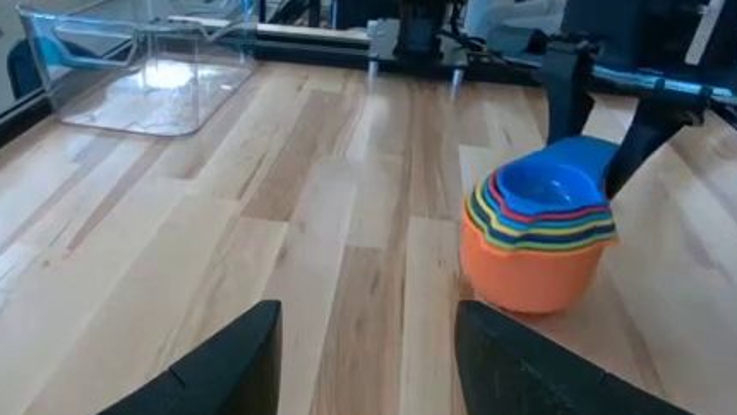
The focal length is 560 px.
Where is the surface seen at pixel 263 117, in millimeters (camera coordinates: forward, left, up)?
(575, 110, 93)

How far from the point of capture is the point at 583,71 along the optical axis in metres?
0.369

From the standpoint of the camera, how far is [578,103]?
38.0 cm

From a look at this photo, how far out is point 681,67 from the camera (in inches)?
13.24

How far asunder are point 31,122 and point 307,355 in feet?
1.298

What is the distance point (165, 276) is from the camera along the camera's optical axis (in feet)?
1.130

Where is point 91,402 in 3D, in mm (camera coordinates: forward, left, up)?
(259, 136, -96)

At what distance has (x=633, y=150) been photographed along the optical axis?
1.174 feet

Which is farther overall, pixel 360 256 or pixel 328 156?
pixel 328 156

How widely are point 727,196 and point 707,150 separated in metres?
0.105

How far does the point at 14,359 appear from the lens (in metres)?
0.276

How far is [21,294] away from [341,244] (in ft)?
0.681

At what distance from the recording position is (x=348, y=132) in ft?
1.846

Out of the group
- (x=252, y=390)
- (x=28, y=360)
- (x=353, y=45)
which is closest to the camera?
(x=252, y=390)

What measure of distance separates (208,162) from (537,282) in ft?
0.976

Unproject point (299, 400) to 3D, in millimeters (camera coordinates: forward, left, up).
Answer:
(274, 35, -97)

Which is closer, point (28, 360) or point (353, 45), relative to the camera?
point (28, 360)

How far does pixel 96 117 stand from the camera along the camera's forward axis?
0.516 meters

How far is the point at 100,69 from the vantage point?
488 mm

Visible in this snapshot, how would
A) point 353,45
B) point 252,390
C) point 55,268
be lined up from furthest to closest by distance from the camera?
point 353,45 > point 55,268 > point 252,390

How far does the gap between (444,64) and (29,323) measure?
56.5cm

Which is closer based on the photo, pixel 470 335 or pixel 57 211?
pixel 470 335

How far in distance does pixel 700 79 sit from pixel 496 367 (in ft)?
1.005
